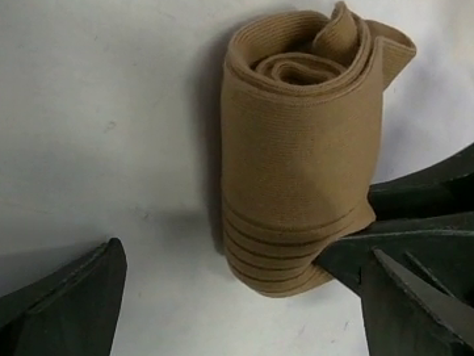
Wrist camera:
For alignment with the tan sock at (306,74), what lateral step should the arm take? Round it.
Right 2cm
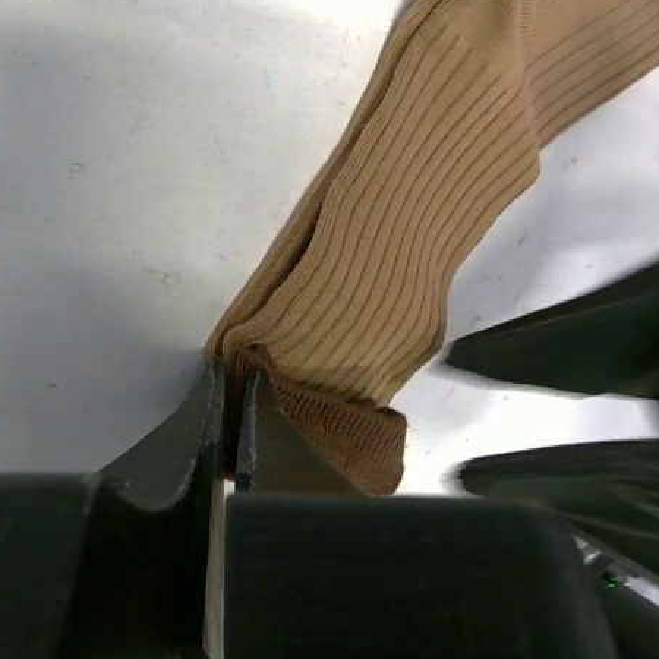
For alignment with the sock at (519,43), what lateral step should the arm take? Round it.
Right 8cm
